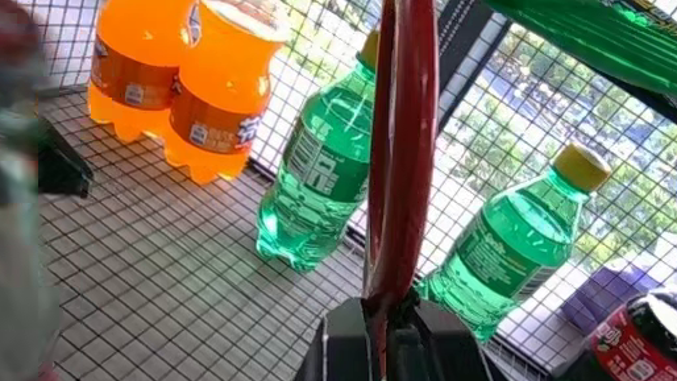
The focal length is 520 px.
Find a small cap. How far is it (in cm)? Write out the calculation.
Pixel: (577, 164)
Endpoints: (560, 152), (601, 182)
Span in pixels = sqrt((601 - 560)^2 + (182 - 152)^2) = 51 px
Actual span: about 2.9 cm
Depth = focal length * actual span / span in pixels = 520 * 2.9 / 51 = 29.6 cm
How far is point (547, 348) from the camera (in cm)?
41.8
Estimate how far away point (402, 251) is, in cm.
8.1
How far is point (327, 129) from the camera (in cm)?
28.9
